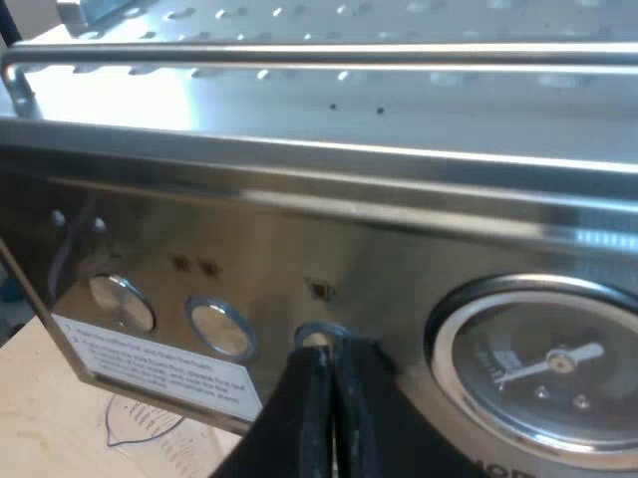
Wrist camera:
[request] Which has more distance from the camera: the spot at [151, 350] or the spot at [292, 80]?
a: the spot at [151, 350]
b: the spot at [292, 80]
[reply] a
[request] Report the depth value at the small round button seen at [314, 337].
a: 6.7 centimetres
b: 45.4 centimetres
c: 12.7 centimetres
d: 24.0 centimetres
[reply] c
[request] how far behind the pressure gauge seen at [543, 368], depth-wise, is the spot at [54, 211]?
a: 3.2 centimetres
b: 5.6 centimetres
c: 1.9 centimetres
d: 1.1 centimetres
[reply] a
[request] Of the spot at [368, 238] and the spot at [438, 447], which one is farther from the camera?
a: the spot at [438, 447]
b: the spot at [368, 238]
[reply] b
[request] How far does the small round button seen at [314, 337] sit from the pressure gauge seen at [543, 368]?
a: 2.3 centimetres
b: 1.2 centimetres
c: 4.5 centimetres
d: 8.7 centimetres
[reply] c
